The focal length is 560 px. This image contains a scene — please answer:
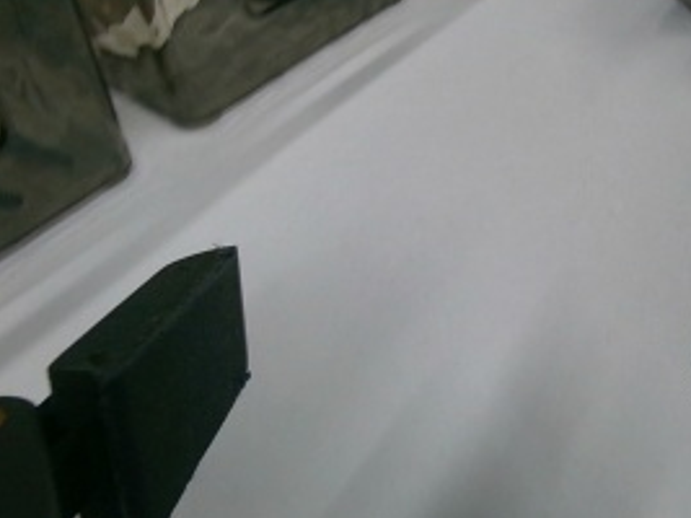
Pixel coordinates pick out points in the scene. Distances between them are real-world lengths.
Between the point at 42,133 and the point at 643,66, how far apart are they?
0.251 m

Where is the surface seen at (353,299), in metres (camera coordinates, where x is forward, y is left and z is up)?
(0.173, -0.003, -0.012)

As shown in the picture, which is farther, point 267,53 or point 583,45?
point 583,45

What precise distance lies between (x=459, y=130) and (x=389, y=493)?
14.2cm

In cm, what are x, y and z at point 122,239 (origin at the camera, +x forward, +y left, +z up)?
(18.8, 6.9, 0.6)

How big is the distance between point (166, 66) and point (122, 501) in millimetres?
166

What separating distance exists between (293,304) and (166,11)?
10.3 centimetres

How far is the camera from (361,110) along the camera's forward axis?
0.230m

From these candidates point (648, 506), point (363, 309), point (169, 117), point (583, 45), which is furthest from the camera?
point (583, 45)

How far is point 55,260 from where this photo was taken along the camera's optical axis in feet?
0.602

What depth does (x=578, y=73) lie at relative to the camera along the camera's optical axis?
9.79 inches

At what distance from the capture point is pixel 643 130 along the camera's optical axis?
0.732ft

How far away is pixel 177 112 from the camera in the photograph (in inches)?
8.53

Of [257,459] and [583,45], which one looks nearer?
[257,459]

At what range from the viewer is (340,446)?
14.5 cm

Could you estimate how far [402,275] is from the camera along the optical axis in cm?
17.8

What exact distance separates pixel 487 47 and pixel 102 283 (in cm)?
19.6

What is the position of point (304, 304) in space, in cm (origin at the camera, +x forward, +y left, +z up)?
(17.2, 1.2, -1.3)

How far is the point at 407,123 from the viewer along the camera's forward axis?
22.4 cm

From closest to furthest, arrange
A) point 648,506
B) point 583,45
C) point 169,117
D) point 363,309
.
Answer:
point 648,506 < point 363,309 < point 169,117 < point 583,45

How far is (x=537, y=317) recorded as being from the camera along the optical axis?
16.7cm

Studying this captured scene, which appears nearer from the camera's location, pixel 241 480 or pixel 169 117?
pixel 241 480

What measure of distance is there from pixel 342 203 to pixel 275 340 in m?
0.057
